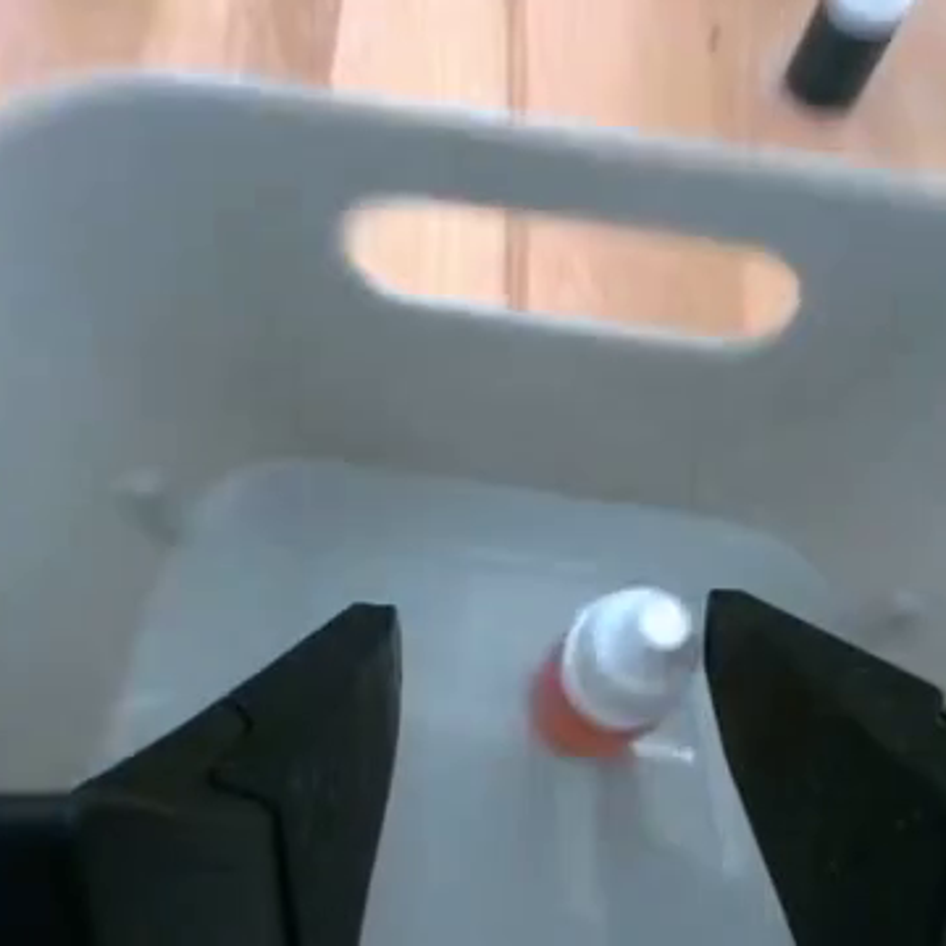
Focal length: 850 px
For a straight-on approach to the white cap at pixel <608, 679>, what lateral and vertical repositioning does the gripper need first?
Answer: Right by 6 mm / down by 3 mm
